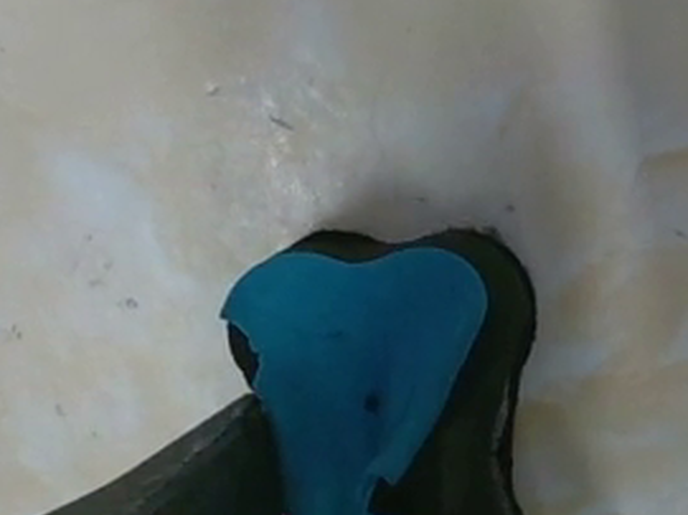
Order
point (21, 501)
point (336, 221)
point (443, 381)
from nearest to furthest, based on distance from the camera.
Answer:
point (443, 381), point (336, 221), point (21, 501)

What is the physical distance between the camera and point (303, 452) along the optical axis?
0.14 metres

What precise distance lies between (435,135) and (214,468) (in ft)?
0.18

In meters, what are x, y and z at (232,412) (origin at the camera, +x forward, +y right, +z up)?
(0.135, -0.013, -0.019)

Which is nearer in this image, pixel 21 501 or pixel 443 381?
pixel 443 381

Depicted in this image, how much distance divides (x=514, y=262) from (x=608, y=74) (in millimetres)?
28

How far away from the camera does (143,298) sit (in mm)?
172

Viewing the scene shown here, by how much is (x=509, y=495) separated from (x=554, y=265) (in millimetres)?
34

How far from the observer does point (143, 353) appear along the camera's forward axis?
6.88 inches

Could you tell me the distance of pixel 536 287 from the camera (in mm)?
150

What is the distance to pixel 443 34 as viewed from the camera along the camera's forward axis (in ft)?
0.47

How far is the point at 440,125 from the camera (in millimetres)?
148

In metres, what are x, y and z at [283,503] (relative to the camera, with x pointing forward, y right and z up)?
(0.141, -0.007, -0.031)

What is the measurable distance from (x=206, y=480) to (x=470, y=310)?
0.124 ft

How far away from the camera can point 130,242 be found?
16.9 centimetres

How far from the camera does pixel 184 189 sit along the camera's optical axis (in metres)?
0.16

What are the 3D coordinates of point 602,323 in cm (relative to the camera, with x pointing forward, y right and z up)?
(14.9, 3.6, -0.9)

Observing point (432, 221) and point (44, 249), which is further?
point (44, 249)

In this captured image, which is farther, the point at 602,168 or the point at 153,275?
the point at 153,275

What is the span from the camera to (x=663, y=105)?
5.41 inches

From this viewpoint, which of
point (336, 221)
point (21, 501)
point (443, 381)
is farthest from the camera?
point (21, 501)

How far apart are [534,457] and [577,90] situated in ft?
0.18

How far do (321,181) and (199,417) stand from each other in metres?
0.04
